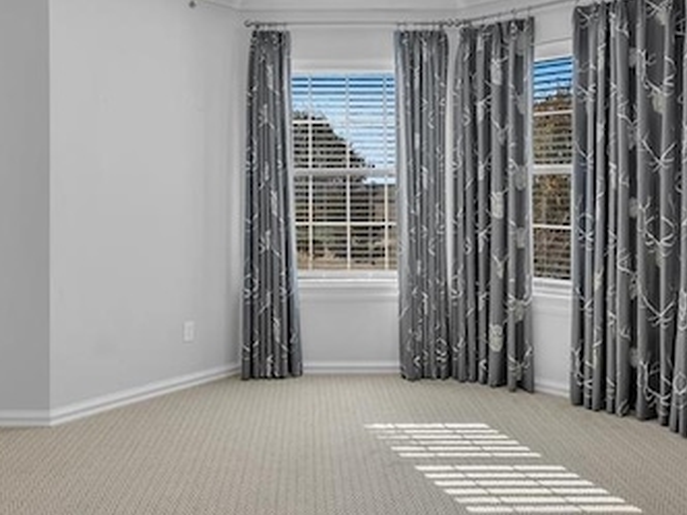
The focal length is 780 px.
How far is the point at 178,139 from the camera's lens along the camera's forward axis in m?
4.91

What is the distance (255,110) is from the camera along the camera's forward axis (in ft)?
17.1

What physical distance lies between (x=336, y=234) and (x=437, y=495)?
254cm

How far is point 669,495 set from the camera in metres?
3.34

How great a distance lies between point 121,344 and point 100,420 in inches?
19.4

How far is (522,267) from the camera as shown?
5083mm

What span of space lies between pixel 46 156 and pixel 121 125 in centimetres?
54

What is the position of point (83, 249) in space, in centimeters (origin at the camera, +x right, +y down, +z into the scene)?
(-148, -5, 439)

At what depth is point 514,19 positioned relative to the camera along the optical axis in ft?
16.4

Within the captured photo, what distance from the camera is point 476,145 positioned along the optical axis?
517 cm

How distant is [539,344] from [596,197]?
1117mm

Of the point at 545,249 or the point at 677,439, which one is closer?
the point at 677,439

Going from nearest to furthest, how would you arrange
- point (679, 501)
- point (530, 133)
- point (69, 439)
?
point (679, 501) < point (69, 439) < point (530, 133)

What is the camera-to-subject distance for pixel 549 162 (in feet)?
16.6

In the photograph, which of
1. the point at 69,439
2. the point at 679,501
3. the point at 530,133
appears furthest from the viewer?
the point at 530,133

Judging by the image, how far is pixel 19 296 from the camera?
13.8 ft

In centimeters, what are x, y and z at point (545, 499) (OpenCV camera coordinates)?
(82, 99, 328)

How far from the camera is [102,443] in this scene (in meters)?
3.93

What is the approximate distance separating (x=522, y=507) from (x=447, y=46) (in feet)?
10.6

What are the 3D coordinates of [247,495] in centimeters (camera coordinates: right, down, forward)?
(-40, 98, 328)

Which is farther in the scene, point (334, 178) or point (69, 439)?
point (334, 178)

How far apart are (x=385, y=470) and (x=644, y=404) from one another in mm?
1647

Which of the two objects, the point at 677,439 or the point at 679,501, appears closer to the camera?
the point at 679,501
